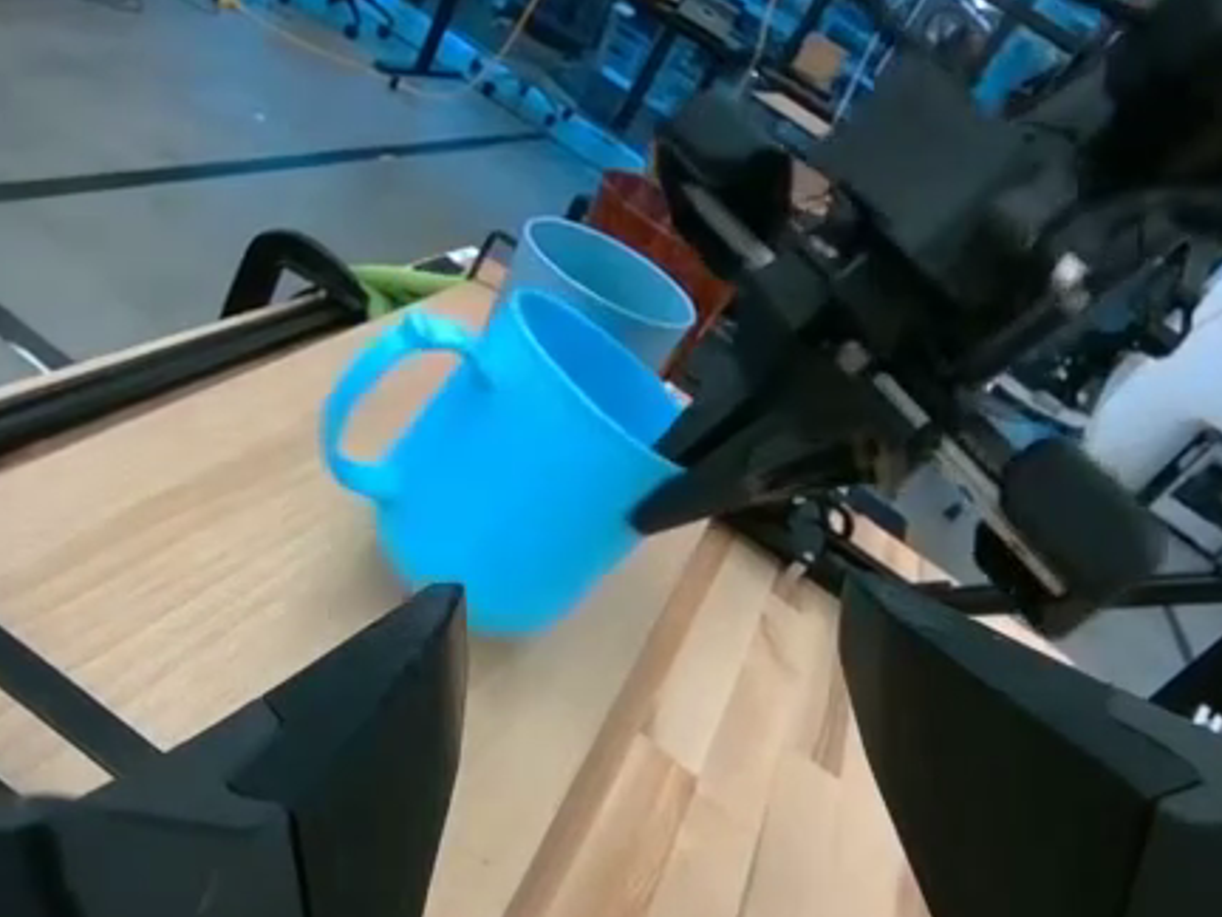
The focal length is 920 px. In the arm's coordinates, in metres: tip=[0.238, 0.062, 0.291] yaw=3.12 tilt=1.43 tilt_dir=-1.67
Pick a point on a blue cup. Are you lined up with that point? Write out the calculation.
Blue cup: pixel (521, 465)
Where the gripper would land if it went straight down: below the picture
Gap right in the picture: about 0.009 m
Gap up in the picture: about 0.149 m
Picture right, in the arm's axes = (cos(yaw), sin(yaw)) = (cos(3.12), sin(3.12)) = (-1.000, 0.022)
Picture up, in the arm's axes = (-sin(yaw), cos(yaw)) = (-0.022, -1.000)
Move = gap right * picture right + gap up * picture up = 0.009 * (-1.000, 0.022) + 0.149 * (-0.022, -1.000) = (-0.012, -0.149) m
Goal = tip + move = (0.238, 0.062) + (-0.012, -0.149) = (0.226, -0.087) m
Distance to move = sqrt((-0.012)^2 + (-0.149)^2) = 0.149 m
Lined up (within 0.02 m)? 0.149 >= 0.02, so no
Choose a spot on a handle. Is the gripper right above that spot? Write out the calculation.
Handle: pixel (377, 476)
Where the gripper would land if it went straight down: below the picture
Gap right in the picture: about -0.025 m
Gap up in the picture: about 0.158 m
Picture right, in the arm's axes = (cos(yaw), sin(yaw)) = (cos(3.12), sin(3.12)) = (-1.000, 0.022)
Picture up, in the arm's axes = (-sin(yaw), cos(yaw)) = (-0.022, -1.000)
Move = gap right * picture right + gap up * picture up = -0.025 * (-1.000, 0.022) + 0.158 * (-0.022, -1.000) = (0.022, -0.159) m
Goal = tip + move = (0.238, 0.062) + (0.022, -0.159) = (0.260, -0.097) m
Distance to move = sqrt(0.022^2 + (-0.159)^2) = 0.161 m
Lined up (within 0.02 m)? 0.161 >= 0.02, so no
